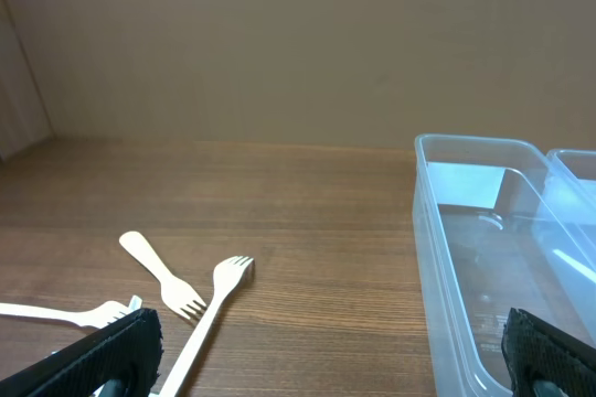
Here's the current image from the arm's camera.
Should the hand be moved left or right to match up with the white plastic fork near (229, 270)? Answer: Hmm, left.
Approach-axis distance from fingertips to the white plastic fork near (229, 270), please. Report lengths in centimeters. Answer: Roughly 19.9 centimeters.
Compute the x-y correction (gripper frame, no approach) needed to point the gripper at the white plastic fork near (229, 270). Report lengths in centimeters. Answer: It's 9.8 centimeters left and 13.4 centimeters down in the gripper's frame.
